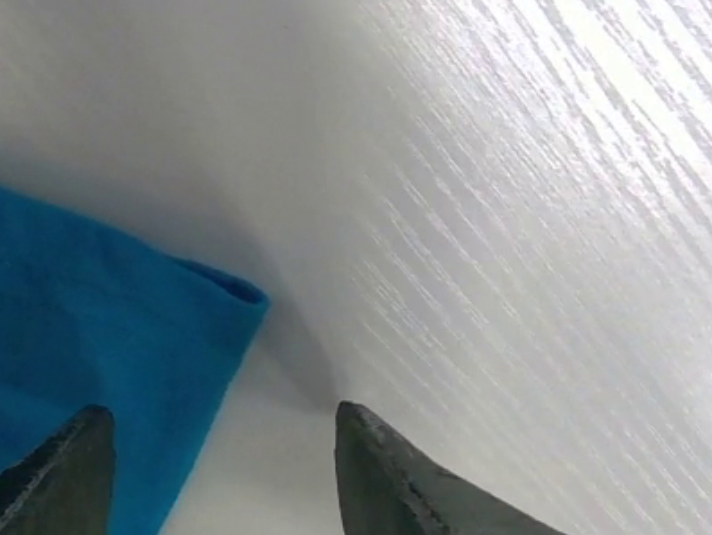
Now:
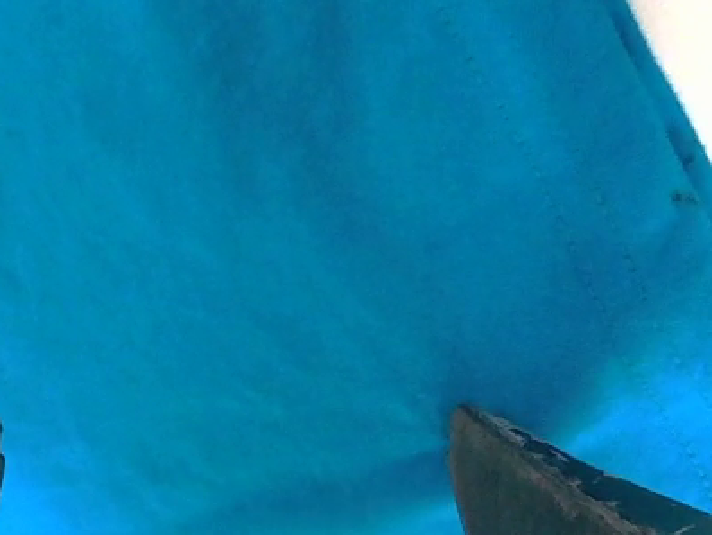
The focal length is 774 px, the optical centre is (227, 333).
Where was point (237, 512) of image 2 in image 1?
out of view
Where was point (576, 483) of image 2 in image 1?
on the gripper
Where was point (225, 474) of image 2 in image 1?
out of view
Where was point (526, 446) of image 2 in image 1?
on the gripper
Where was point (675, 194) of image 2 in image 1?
out of view
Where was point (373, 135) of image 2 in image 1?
out of view
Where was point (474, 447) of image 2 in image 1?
on the gripper
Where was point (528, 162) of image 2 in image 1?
out of view
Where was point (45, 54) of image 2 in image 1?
out of view
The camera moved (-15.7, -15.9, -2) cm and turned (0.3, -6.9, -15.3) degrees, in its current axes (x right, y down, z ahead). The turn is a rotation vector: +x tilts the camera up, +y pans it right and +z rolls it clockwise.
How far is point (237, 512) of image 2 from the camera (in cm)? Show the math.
Same point in image 1: out of view, so can't triangulate
Depth: about 18.4 cm
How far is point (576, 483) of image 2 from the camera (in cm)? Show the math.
Same point in image 1: it moves with the camera, so can't triangulate
Depth: about 10.0 cm
